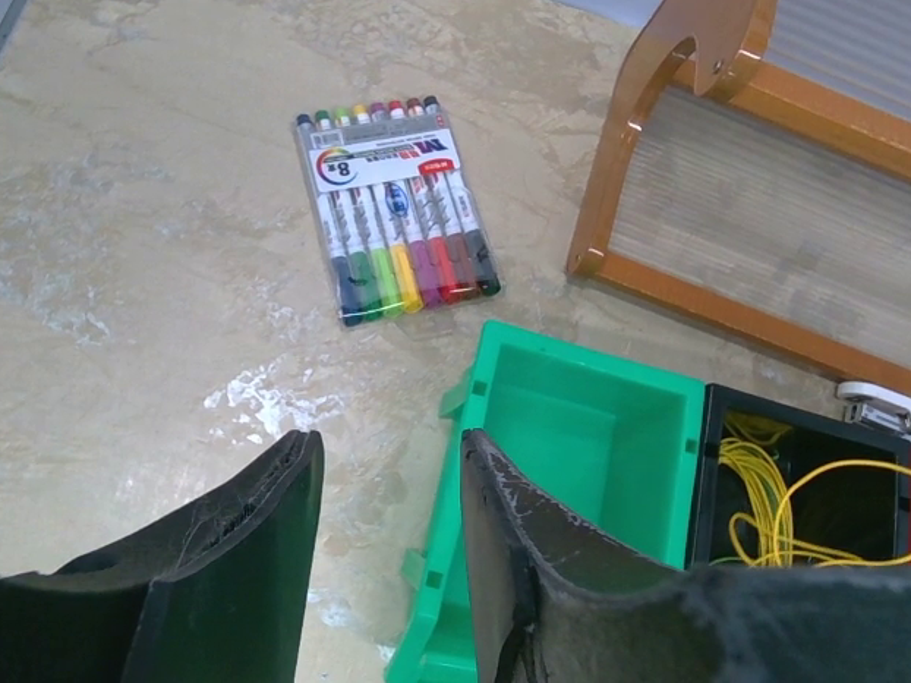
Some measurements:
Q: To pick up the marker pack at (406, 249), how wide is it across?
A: 9.7 centimeters
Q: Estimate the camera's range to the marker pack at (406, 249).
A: 38.6 centimeters
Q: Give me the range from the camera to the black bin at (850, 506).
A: 34.6 centimeters
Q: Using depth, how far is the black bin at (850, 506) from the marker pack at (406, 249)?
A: 29.1 centimeters
